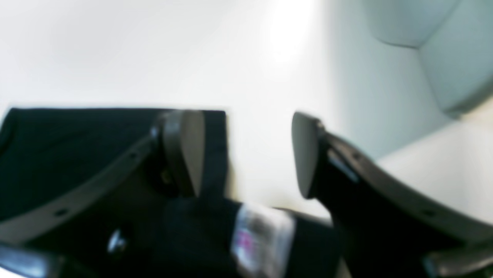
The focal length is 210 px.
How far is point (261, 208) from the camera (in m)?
0.168
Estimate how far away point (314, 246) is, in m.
0.156
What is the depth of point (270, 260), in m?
0.150
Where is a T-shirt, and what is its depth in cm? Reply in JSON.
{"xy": [77, 147], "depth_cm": 17.8}
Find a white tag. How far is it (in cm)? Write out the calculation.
Position in the image: (262, 235)
Endpoints: (232, 236), (290, 249)
Apparent size = √((290 − 232)² + (249 − 236)²) = 59 px
Physical size ≈ 4.4 cm
Depth = focal length × physical size ÷ apparent size = 210 × 4.4 ÷ 59 = 15.7 cm
